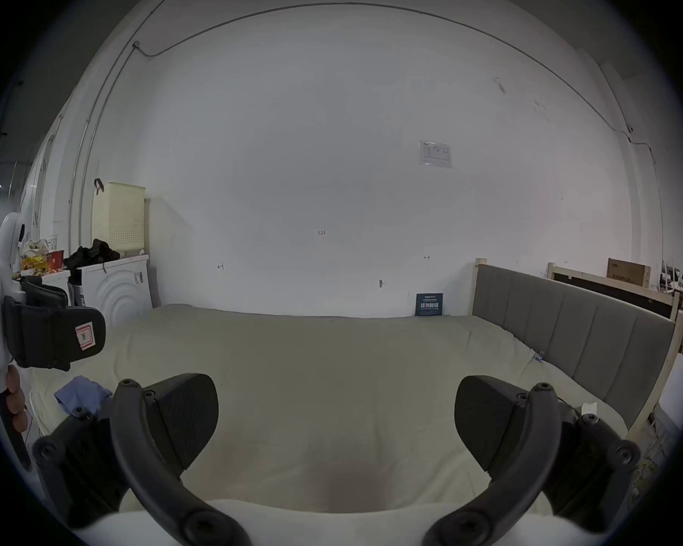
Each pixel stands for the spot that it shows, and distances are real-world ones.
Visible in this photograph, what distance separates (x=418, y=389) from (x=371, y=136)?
1265mm

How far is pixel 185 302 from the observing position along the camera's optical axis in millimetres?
1239

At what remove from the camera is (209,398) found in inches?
2.85

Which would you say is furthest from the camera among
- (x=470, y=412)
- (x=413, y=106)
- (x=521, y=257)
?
(x=521, y=257)

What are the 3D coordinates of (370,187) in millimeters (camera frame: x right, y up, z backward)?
(162, 480, -1132)

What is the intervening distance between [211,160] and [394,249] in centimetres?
130.3

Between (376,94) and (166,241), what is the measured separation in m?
1.732

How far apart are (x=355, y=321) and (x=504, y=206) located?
1.249m

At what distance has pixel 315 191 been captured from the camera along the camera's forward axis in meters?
1.138

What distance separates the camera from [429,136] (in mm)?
1074

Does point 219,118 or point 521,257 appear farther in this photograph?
point 521,257

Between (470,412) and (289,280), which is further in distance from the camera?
(289,280)

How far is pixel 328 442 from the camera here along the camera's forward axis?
14.45 inches

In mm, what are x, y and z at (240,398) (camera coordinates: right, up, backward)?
(-274, -341, -476)

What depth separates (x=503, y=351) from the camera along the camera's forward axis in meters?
0.641

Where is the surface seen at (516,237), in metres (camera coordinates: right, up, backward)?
(1.231, 0.250, -1.157)

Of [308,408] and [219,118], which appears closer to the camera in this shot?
[308,408]

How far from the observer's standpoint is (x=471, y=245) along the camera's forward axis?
116.8 cm

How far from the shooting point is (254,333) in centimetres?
89.4

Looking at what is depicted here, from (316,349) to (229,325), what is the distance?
0.485 metres

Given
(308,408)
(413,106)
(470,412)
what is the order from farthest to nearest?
(413,106) → (308,408) → (470,412)

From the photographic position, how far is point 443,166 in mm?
1103

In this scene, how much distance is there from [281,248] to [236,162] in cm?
63.1
